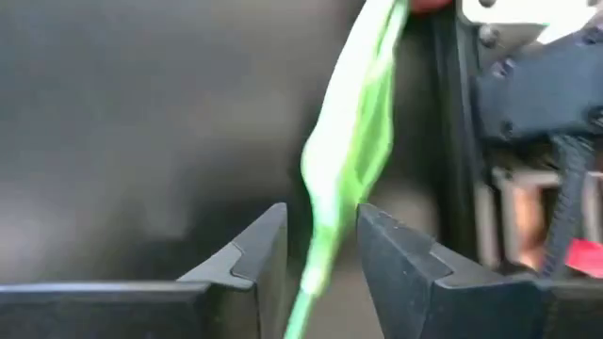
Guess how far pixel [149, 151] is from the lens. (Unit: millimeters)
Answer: 115 millimeters or so.
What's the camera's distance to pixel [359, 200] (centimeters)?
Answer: Pixel [359, 200] sits about 11.1 centimeters away.
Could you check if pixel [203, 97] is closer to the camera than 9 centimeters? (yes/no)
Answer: no
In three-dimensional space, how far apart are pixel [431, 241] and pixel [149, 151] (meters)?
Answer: Close to 0.101 meters.
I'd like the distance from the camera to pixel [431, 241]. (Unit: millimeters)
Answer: The camera is 76 millimeters from pixel [431, 241].
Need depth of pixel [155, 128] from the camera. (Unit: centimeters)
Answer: Somewhere near 11.5 centimeters.
